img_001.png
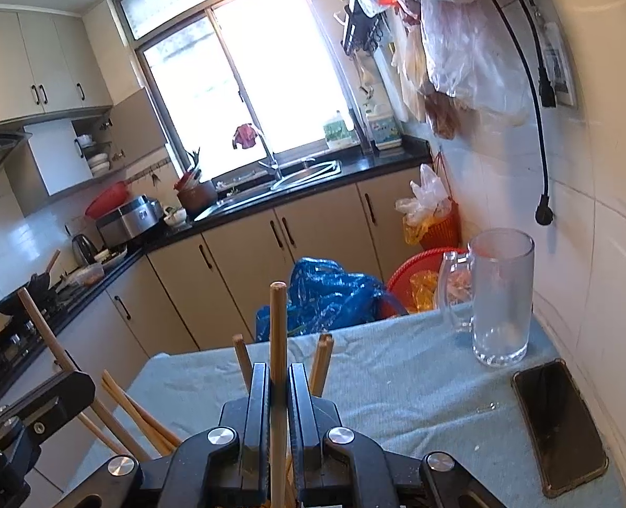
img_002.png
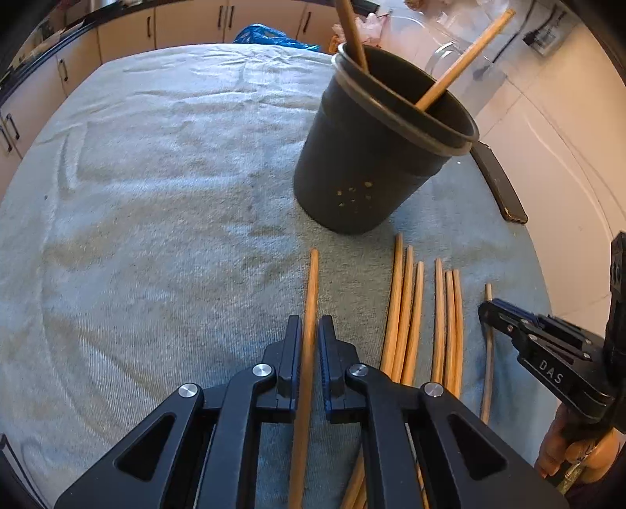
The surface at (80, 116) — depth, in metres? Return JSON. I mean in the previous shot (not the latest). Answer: {"answer_m": 1.44}
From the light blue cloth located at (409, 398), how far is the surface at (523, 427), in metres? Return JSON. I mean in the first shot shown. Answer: {"answer_m": 0.15}
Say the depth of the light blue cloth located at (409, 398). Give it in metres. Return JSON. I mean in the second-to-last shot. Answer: {"answer_m": 0.34}
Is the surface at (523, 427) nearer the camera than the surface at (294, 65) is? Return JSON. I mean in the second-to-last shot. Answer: {"answer": true}
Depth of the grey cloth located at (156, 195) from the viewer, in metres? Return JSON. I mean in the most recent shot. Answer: {"answer_m": 0.13}
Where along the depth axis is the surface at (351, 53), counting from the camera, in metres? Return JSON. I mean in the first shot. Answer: {"answer_m": 1.46}
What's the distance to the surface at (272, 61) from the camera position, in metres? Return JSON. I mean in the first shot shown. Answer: {"answer_m": 1.66}
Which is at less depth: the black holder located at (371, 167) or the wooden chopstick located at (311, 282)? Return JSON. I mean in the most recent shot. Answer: {"answer": "black holder"}
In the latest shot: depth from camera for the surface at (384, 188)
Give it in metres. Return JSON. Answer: {"answer_m": 0.12}
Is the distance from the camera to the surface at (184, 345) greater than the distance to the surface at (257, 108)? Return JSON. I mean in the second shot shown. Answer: {"answer": false}
